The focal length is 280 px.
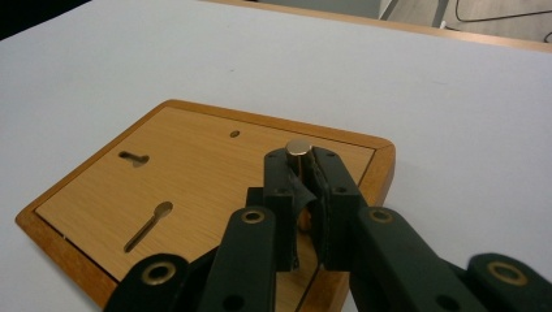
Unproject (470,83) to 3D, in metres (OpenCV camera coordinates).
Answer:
(0.158, -0.058, 0.227)

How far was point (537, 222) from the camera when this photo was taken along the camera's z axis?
148mm

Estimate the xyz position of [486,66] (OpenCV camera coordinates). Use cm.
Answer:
(17.9, -7.6, 23.9)

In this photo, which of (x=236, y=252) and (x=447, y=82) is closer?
(x=236, y=252)

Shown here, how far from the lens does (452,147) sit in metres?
0.186

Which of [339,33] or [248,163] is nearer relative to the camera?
[248,163]

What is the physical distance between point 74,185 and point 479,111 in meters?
0.285

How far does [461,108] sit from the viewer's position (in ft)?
0.687

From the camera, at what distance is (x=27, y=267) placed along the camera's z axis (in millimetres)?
164

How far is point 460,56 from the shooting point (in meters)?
0.254

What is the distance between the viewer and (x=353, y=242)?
7.7cm

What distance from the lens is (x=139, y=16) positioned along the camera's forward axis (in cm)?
38.7

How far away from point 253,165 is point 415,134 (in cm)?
11.6

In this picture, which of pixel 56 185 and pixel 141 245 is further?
pixel 56 185

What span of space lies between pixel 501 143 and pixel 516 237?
0.225 feet

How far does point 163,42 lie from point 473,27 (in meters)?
1.835

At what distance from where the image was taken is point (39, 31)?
38.3 centimetres
